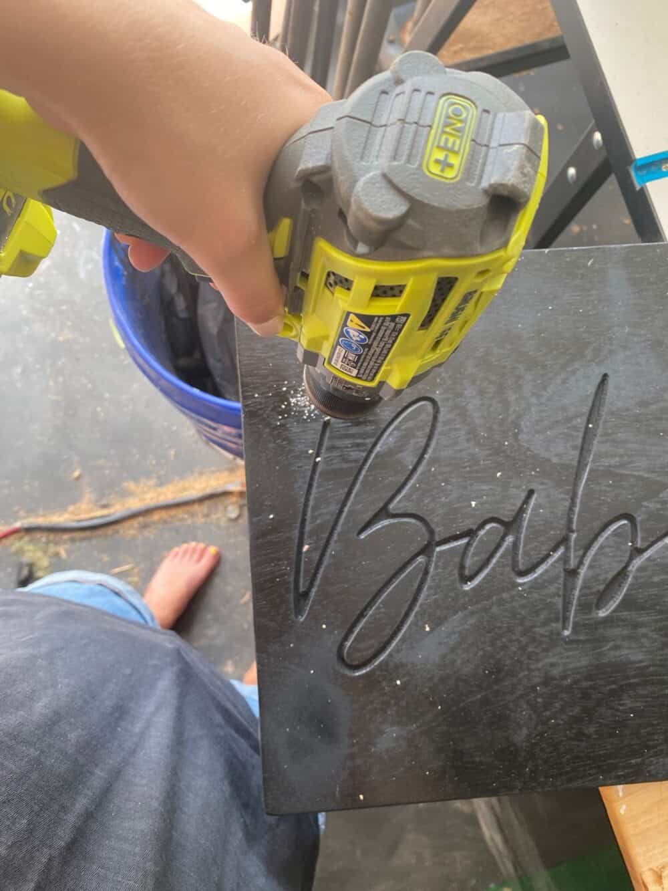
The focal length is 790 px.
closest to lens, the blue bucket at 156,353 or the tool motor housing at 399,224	The tool motor housing
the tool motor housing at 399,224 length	18.0 centimetres
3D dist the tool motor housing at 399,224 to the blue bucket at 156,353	43.2 centimetres
